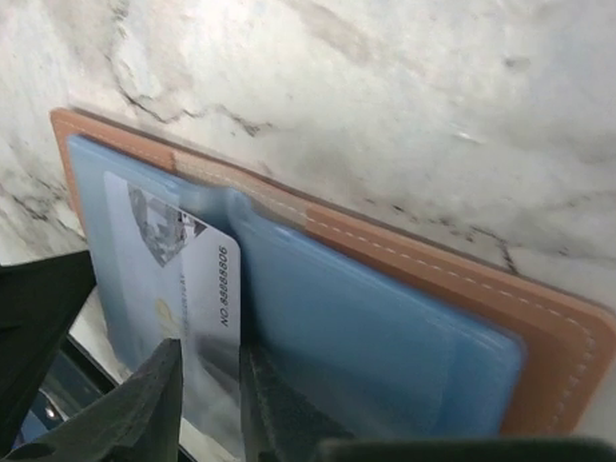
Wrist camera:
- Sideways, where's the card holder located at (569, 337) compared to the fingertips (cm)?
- 6 cm right
